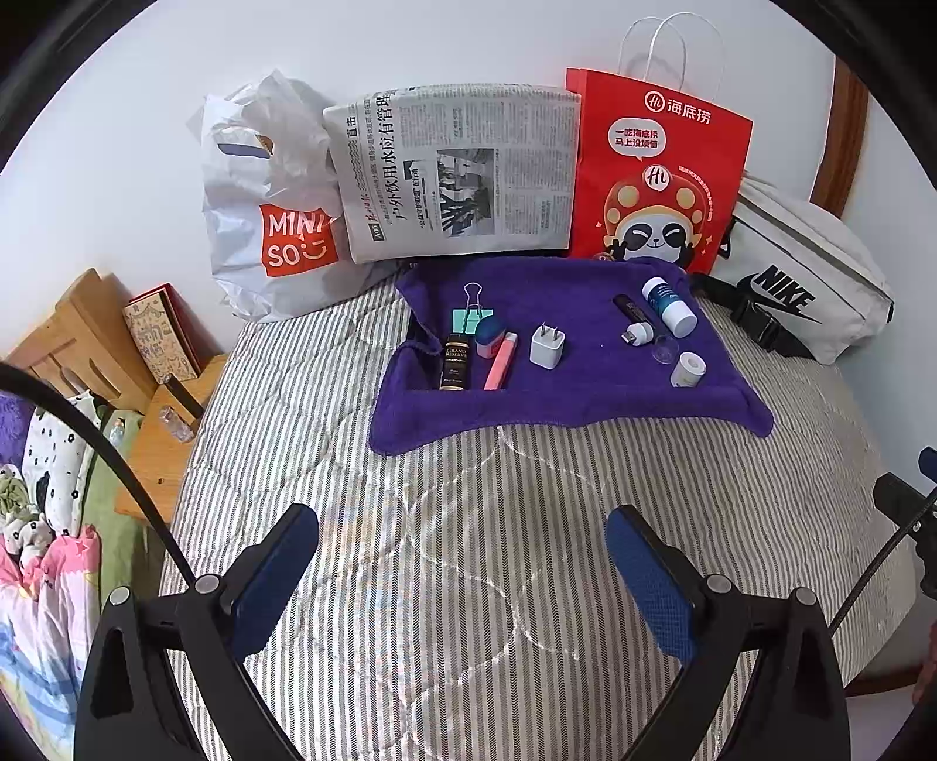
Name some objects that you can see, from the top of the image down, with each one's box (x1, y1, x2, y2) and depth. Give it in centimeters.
- red paper bag: [566, 69, 753, 273], 30.8 cm
- white plastic bag: [201, 70, 389, 322], 30.1 cm
- folded newspaper: [323, 84, 580, 262], 32.8 cm
- purple towel: [370, 256, 773, 455], 33.1 cm
- white cylindrical container: [642, 277, 697, 338], 35.8 cm
- white power adapter: [530, 324, 566, 369], 32.2 cm
- pink highlighter: [484, 332, 518, 390], 32.4 cm
- white cylindrical container: [671, 352, 706, 388], 29.6 cm

